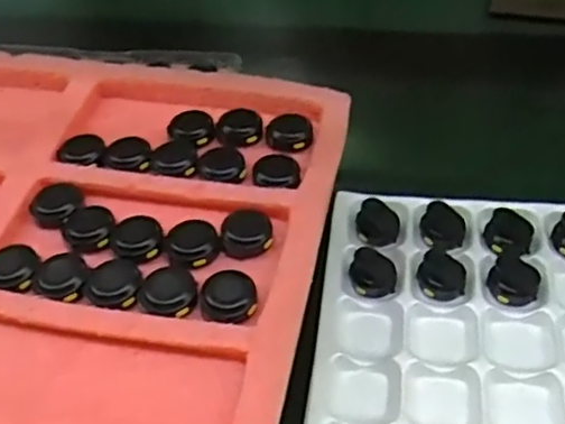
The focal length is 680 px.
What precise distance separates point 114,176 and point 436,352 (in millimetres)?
224

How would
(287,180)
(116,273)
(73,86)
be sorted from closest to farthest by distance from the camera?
(116,273), (287,180), (73,86)

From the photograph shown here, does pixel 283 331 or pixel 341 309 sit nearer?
pixel 283 331

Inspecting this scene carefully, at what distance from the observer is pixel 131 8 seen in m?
0.954

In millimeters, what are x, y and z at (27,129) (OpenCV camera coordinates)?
(-169, -55, 453)

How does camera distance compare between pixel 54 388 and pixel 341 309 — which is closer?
pixel 54 388

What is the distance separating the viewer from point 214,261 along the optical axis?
38.0cm

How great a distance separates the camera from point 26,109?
468 millimetres

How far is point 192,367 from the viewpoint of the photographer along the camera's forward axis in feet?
1.103

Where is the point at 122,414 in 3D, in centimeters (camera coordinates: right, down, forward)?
(-7.6, 9.6, 32.3)

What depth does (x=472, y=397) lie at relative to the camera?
0.393 metres

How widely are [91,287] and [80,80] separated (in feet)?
0.608

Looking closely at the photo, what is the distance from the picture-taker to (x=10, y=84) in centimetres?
49.2

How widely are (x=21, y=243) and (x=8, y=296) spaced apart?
0.039 meters

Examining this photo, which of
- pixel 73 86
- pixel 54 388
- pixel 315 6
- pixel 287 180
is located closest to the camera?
pixel 54 388

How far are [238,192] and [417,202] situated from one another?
0.145m

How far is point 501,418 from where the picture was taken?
390 mm

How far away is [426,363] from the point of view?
1.349 ft

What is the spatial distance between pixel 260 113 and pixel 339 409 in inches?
7.75

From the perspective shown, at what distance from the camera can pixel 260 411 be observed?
0.317 m

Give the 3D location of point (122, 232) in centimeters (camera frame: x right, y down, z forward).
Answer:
(-9.2, 1.2, 39.2)

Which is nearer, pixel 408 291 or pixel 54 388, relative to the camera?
pixel 54 388

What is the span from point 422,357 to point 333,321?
5.8cm
